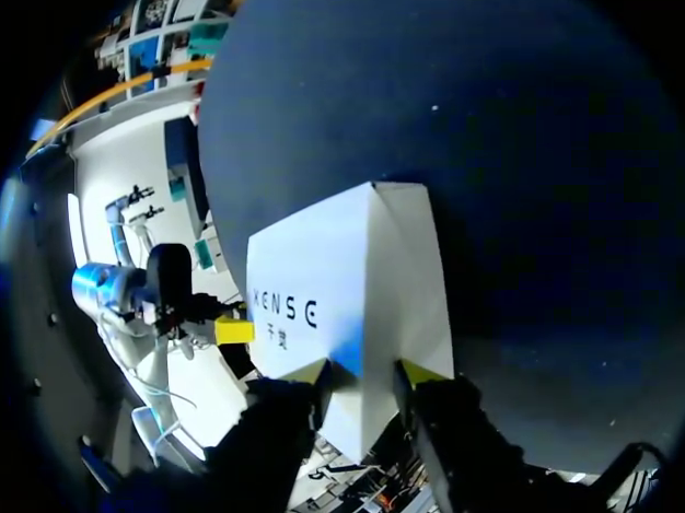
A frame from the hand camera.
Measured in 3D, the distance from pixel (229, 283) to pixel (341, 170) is 123 inches.
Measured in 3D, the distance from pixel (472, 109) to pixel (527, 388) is 6 inches.
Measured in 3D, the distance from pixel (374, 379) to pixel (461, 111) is 5 inches.
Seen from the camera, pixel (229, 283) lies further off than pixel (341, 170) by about 106 inches.
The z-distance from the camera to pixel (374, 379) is 4 inches.
